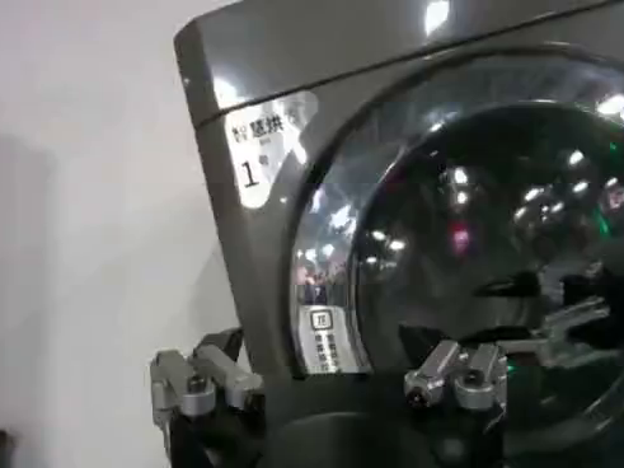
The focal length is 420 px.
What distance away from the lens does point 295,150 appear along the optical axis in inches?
19.65

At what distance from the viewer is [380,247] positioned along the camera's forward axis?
49.0cm

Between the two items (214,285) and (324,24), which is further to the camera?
(214,285)

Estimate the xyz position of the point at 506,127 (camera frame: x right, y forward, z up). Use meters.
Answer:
(0.221, 0.480, 0.121)

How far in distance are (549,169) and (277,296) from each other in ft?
1.18

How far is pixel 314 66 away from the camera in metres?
0.50

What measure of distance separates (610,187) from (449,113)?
0.22 meters

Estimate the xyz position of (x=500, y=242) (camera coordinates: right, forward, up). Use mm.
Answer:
(230, 517, -10)

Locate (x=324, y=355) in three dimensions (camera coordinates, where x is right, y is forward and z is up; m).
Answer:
(0.014, 0.465, -0.134)

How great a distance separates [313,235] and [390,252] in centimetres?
9.7

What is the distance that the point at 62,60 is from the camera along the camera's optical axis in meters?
1.33

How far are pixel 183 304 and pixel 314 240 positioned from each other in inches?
35.40

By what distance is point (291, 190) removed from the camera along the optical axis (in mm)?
500

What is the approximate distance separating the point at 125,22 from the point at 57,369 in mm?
1112

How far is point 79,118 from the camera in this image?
51.64 inches

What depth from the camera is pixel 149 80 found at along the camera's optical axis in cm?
131.2

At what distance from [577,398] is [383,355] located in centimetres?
27.6

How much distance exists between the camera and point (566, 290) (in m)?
0.38

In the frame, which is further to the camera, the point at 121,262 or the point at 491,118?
the point at 121,262

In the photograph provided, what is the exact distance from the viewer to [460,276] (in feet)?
1.69

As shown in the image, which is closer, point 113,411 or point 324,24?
point 324,24
